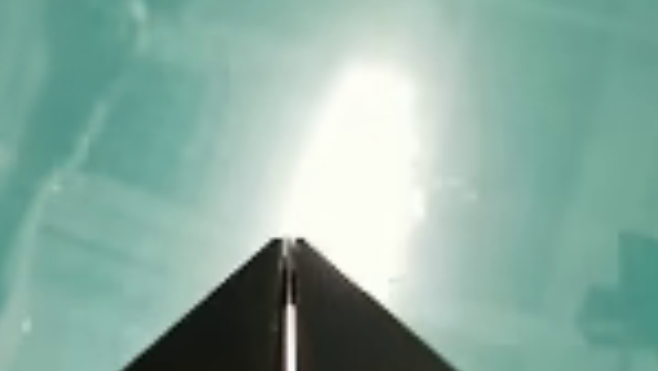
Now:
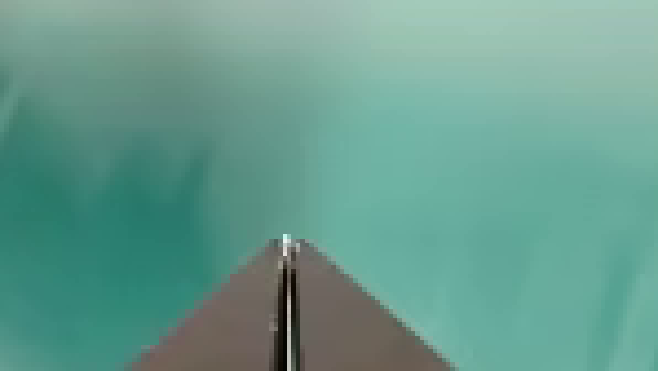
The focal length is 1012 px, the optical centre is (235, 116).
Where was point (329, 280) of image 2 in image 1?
on the gripper
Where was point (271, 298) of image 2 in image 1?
on the gripper
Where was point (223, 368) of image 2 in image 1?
on the gripper
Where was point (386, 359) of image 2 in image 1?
on the gripper
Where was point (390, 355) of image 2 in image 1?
on the gripper
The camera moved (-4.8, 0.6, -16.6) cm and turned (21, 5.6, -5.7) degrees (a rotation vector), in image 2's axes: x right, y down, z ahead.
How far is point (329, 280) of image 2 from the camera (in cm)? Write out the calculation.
Same point in image 1: it moves with the camera, so can't triangulate
Depth ~ 14.8 cm
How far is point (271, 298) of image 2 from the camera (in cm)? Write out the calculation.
Same point in image 1: it moves with the camera, so can't triangulate
Depth ~ 14.2 cm
